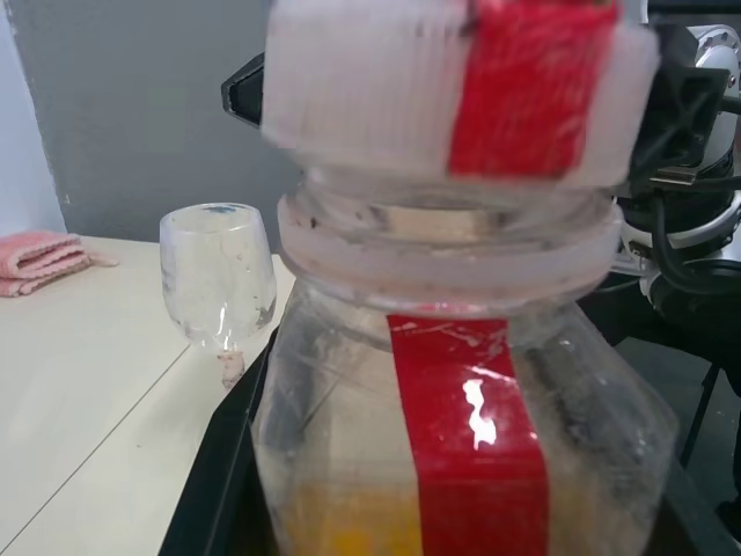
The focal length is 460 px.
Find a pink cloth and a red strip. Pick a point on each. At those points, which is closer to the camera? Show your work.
Pink cloth: at (35, 257), depth ≈ 56.2 cm
Red strip: at (538, 52), depth ≈ 6.5 cm
Depths: 6.5 < 56.2
Closer to the camera: red strip
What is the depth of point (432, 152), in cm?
7.0
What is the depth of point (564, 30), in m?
0.07
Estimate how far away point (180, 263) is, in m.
0.25
